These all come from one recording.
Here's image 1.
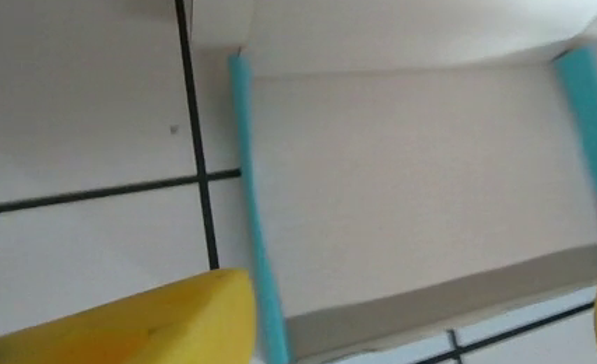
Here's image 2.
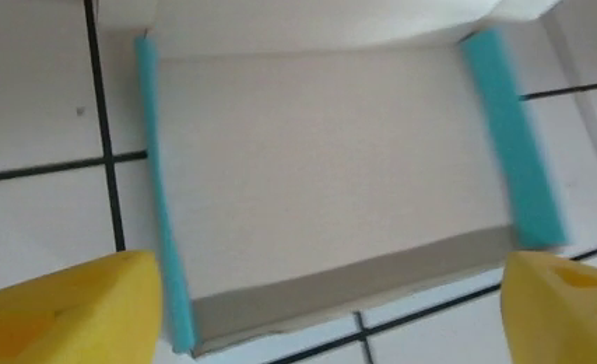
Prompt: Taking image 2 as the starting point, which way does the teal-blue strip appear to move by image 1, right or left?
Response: Right

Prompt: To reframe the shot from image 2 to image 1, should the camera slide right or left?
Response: Left

